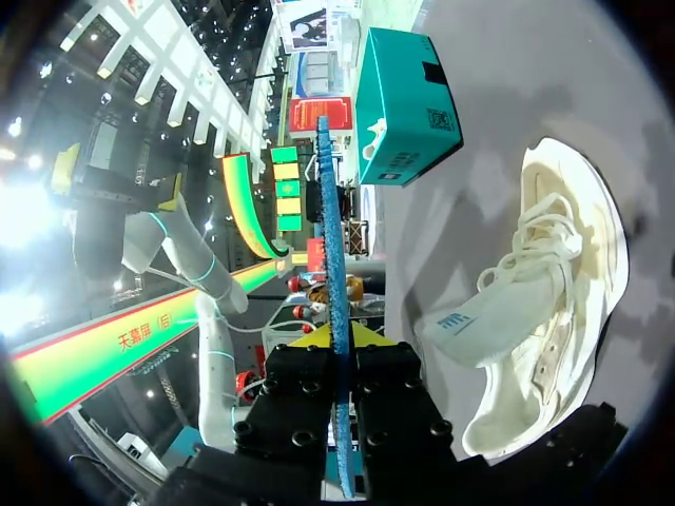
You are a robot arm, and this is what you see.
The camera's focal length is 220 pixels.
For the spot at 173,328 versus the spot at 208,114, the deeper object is the spot at 208,114.
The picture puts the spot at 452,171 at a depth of 0.4m.
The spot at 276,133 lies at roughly 7.6m from the camera.
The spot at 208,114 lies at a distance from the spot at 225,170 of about 2.1m.
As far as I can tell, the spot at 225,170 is 6.6m from the camera.
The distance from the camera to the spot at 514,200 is 0.2m.
